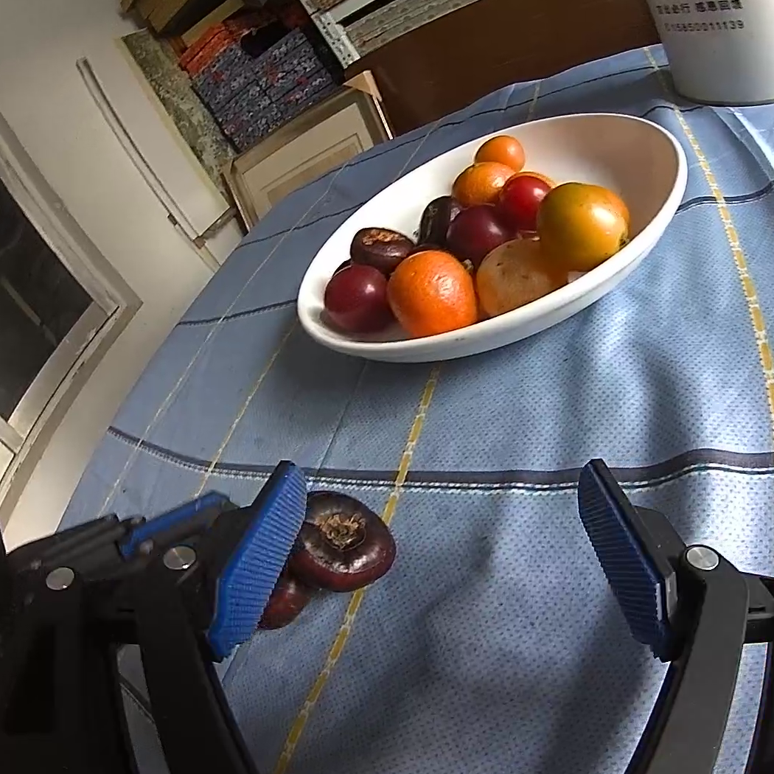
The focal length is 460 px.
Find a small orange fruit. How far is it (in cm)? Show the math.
Pixel: (430, 287)
Edges: (388, 302), (473, 281)
Size in the image = √((473 - 388)² + (302 - 281)²) = 88 px
Real size ≈ 4.0 cm
Depth = focal length · real size / size in the image = 460 · 4.0 / 88 = 20.9 cm
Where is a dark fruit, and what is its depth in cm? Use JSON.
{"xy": [344, 547], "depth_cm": 15.5}
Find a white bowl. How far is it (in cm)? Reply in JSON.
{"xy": [626, 154], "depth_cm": 26.6}
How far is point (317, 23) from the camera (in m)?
1.029
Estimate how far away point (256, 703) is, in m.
0.135
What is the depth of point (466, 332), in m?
0.179
